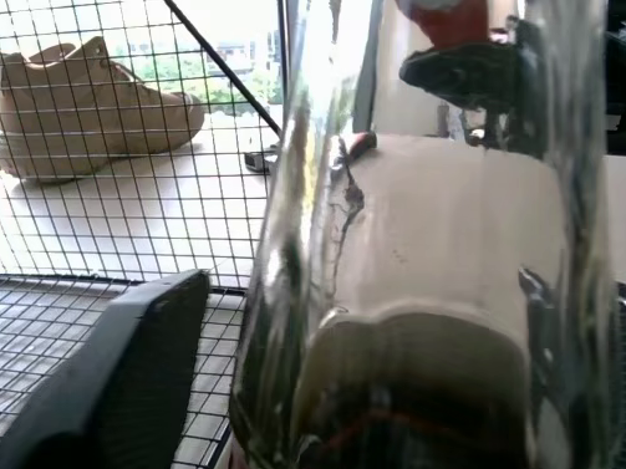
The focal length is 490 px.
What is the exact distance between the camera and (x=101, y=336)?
6.8 centimetres

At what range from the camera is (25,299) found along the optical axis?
29.5 cm

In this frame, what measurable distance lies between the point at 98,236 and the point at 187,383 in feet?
1.01

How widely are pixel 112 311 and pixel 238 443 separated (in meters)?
0.03

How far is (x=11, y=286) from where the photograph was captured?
1.019ft

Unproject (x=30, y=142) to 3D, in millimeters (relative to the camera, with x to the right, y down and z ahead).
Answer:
(-266, -87, 472)

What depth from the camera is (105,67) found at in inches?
20.17

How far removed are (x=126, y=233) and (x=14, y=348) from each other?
0.453ft

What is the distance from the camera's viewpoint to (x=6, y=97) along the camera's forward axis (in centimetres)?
45.5

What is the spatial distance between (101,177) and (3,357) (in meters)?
0.30

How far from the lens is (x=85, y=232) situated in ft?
1.25

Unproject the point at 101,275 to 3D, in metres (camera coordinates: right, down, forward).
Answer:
(-0.132, 0.026, 0.310)

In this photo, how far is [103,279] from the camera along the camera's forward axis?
310mm

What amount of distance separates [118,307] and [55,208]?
415 millimetres

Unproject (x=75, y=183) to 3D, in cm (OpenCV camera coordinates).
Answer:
(-23.9, -5.1, 50.3)

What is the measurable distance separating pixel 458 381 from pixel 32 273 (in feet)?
1.10

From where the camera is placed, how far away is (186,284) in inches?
3.47

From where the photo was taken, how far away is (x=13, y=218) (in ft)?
1.36
